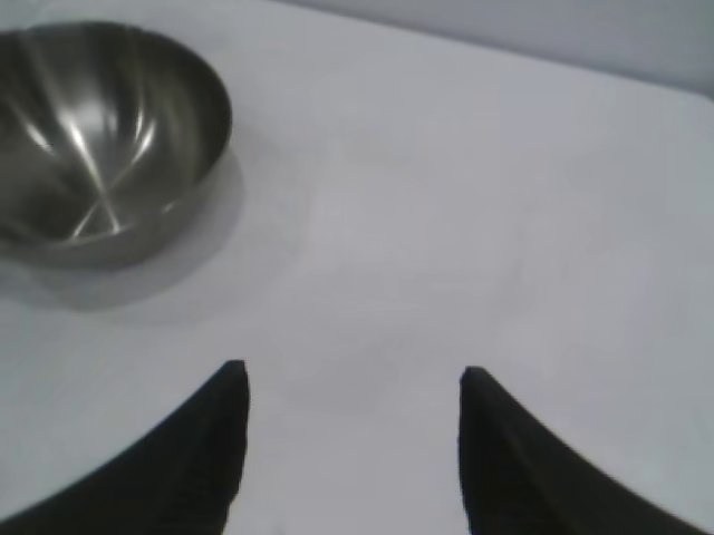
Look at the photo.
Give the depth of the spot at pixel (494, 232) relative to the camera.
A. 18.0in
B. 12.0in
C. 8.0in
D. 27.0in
A. 18.0in
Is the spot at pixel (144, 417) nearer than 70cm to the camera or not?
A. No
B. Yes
B. Yes
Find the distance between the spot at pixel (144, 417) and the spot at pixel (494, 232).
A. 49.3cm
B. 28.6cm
B. 28.6cm
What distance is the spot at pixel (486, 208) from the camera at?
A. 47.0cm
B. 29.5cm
A. 47.0cm
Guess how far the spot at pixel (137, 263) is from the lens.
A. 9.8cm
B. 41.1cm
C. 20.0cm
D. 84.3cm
B. 41.1cm
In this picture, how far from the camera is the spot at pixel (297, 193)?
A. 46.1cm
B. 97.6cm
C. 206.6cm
A. 46.1cm
